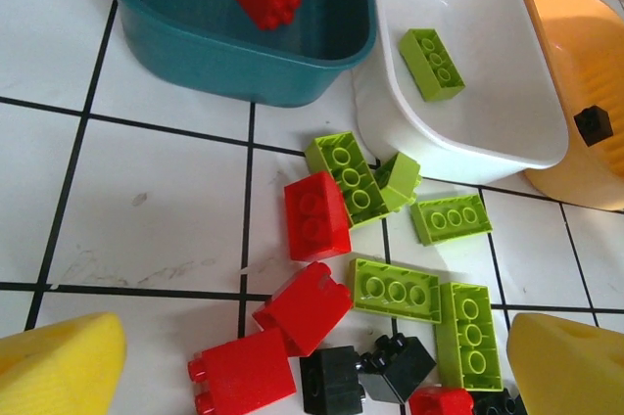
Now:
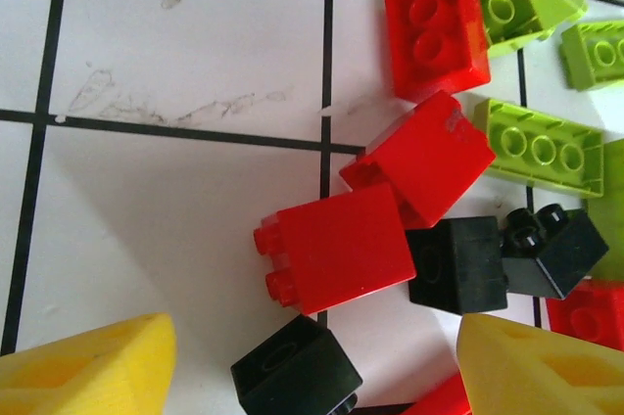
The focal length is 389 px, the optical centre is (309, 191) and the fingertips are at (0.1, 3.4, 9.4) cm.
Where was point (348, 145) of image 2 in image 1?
[259, 294]
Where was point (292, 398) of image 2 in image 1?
out of view
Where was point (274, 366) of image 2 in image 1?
out of view
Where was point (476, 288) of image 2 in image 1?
[339, 399]
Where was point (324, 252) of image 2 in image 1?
[233, 378]
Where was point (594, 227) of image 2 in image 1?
[424, 349]
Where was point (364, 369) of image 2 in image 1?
out of view
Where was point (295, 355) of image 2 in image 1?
out of view
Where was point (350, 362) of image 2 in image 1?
out of view
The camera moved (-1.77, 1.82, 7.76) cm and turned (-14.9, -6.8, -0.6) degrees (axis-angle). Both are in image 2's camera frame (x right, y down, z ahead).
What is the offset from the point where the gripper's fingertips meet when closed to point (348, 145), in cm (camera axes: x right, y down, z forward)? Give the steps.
Match in image 1: (259, 294)
Lens distortion: small
Without the rotation = (259, 294) rotated by (14.9, 6.8, 0.6) degrees = (306, 190)
Disparity in y = 190 - 145 = 45 px
Pixels from centre = 190 - 191 = -1 px
Depth = (focal length * move down - pixels from centre * move ahead) / disparity = (389 * 1.82 - (-1) * 7.76) / 45 = (707.98 - (-7.76)) / 45 = 715.74 / 45 = 15.9 cm
Right of the camera = (x - centre x) * depth / focal length = (348 - 309) * 15.9 / 389 = 1.6 cm
Down from the camera = (y - centre y) * depth / focal length = (145 - 191) * 15.9 / 389 = -1.9 cm
Offset = (right, down, depth) - fingertips = (1.6, -1.9, 15.9) - (0.1, 3.4, 9.4) = (1.5, -5.3, 6.5) cm
Would the fingertips close on that exact spot? no
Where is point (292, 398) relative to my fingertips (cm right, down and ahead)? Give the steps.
Match in image 1: out of view, so can't triangulate
Depth ~ 10.7 cm
Right of the camera = (x - centre x) * depth / focal length = (292 - 309) * 10.7 / 389 = -0.5 cm
Down from the camera = (y - centre y) * depth / focal length = (398 - 191) * 10.7 / 389 = 5.7 cm
Offset = (right, down, depth) - fingertips = (-0.5, 5.7, 10.7) - (0.1, 3.4, 9.4) = (-0.6, 2.3, 1.3) cm
Would the fingertips close on that exact spot? no
